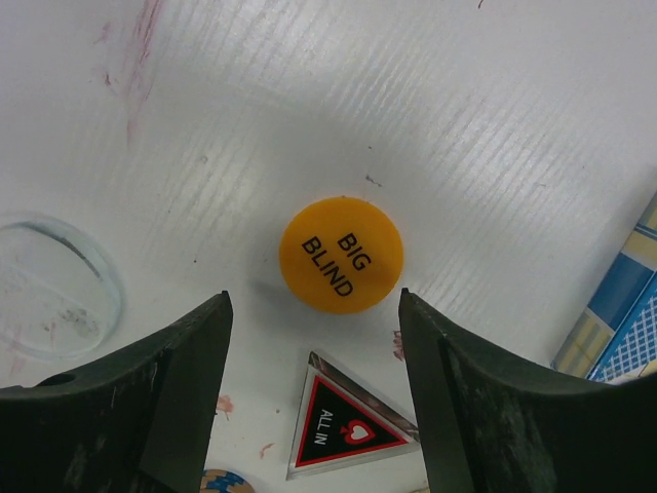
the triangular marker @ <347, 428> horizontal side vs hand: right
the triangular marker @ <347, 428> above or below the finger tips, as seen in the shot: below
